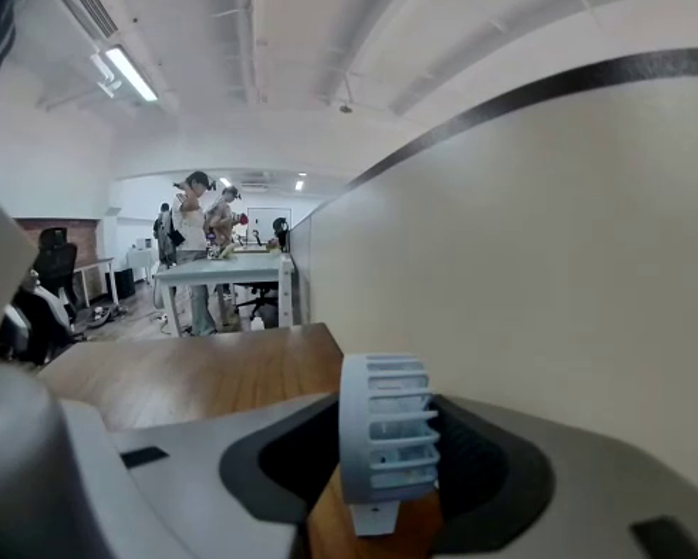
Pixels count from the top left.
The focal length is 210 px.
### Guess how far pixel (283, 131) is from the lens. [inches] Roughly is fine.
134

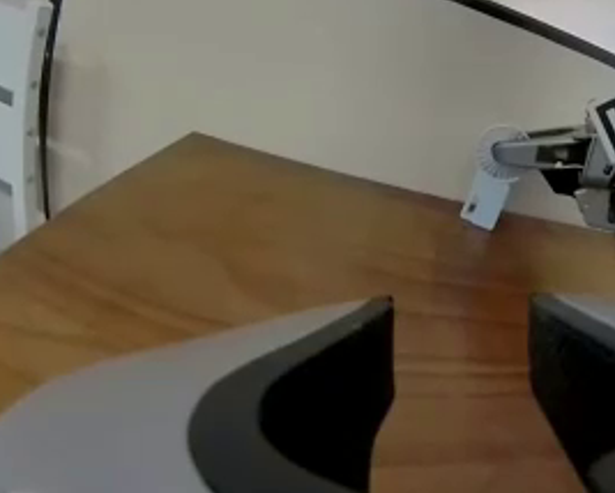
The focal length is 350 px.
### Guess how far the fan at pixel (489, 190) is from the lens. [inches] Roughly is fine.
15

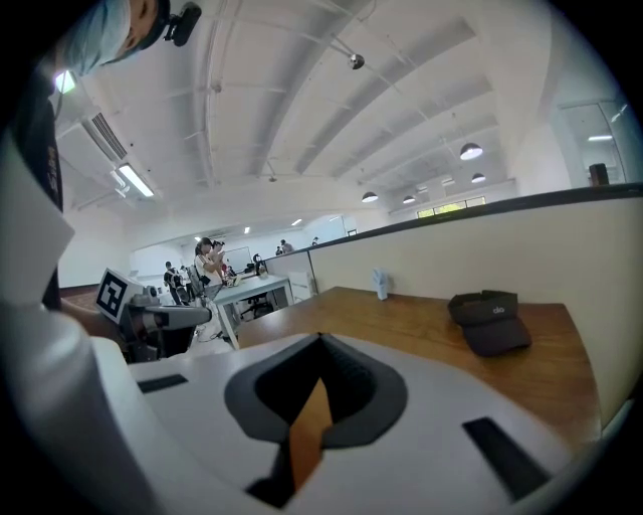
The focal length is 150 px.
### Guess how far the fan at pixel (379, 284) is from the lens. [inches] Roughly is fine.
22

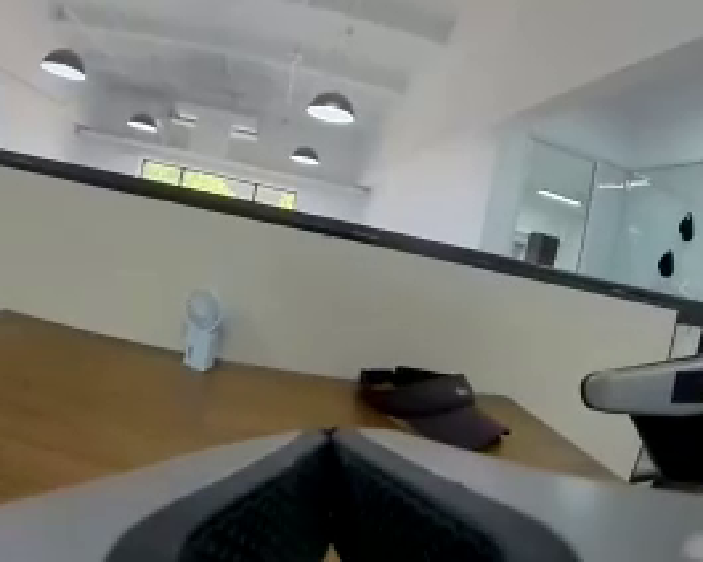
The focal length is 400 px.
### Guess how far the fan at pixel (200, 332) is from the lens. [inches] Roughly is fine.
24

